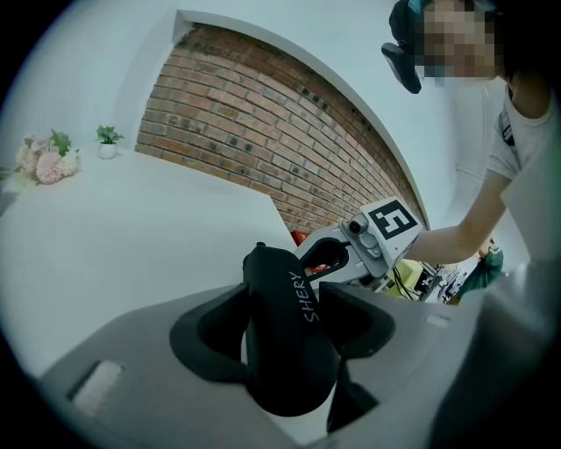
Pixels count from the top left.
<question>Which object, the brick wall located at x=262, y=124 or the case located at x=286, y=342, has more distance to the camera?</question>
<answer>the brick wall</answer>
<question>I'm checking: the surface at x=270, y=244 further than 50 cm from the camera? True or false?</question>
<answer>false</answer>
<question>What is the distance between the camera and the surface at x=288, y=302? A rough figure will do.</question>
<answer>9 cm</answer>
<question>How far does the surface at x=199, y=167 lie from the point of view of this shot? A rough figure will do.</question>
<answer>57 cm</answer>
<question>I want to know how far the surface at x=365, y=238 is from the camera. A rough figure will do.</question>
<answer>17 cm</answer>
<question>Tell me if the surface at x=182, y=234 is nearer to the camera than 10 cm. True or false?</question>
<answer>false</answer>
